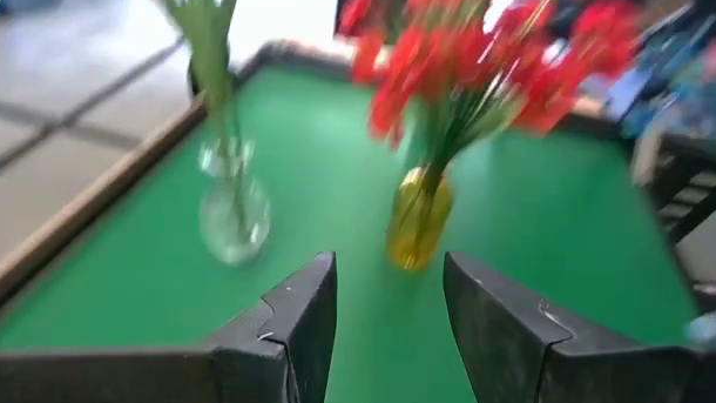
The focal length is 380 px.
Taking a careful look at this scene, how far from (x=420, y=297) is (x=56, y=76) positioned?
2621 mm

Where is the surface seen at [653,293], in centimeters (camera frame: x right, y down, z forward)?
(36.7, 11.4, 46.8)

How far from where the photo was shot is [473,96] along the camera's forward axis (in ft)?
0.891

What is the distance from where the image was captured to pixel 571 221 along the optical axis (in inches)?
21.54

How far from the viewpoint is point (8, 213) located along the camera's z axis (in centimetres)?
145.3

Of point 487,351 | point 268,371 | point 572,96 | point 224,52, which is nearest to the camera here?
point 268,371

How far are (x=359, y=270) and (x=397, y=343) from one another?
9.4 cm

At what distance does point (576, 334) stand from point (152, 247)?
45.9 cm

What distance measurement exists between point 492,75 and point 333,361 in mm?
283

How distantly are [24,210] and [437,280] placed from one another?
5.708 feet

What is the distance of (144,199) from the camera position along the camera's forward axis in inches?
18.96

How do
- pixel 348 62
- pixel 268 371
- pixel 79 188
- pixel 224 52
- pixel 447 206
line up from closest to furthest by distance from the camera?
pixel 268 371, pixel 224 52, pixel 447 206, pixel 348 62, pixel 79 188

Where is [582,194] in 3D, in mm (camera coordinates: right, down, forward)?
(354, -11, 596)

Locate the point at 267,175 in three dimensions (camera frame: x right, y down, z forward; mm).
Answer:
(-129, -37, 541)

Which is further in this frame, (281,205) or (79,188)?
(79,188)

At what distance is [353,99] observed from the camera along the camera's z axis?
720mm

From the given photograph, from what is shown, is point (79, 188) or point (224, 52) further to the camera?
point (79, 188)

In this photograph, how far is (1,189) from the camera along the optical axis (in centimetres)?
153.4

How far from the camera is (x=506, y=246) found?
498 mm

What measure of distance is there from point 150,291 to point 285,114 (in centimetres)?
37.3

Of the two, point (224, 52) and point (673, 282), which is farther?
point (673, 282)

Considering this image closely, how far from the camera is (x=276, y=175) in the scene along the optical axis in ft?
1.781

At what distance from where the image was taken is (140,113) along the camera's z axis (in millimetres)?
1994
